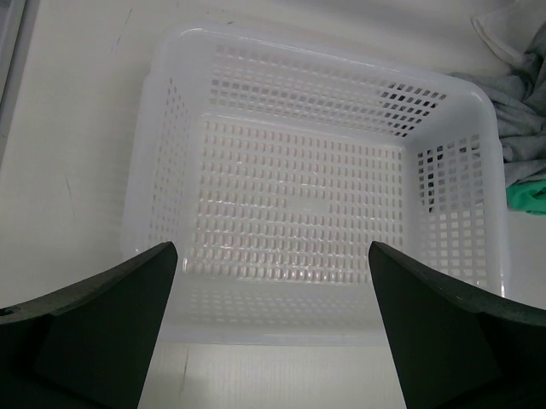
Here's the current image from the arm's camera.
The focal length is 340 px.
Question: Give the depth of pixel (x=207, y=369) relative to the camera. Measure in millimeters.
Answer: approx. 339 millimeters

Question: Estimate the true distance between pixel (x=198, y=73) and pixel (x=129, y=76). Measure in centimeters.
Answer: approx. 10.3 centimeters

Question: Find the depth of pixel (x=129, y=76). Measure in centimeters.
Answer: approx. 36.8 centimeters

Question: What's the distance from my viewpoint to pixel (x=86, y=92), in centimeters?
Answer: approx. 35.4 centimeters

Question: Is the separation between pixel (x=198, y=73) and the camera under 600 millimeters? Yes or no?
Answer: yes

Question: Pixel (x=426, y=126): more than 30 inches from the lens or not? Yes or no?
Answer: no

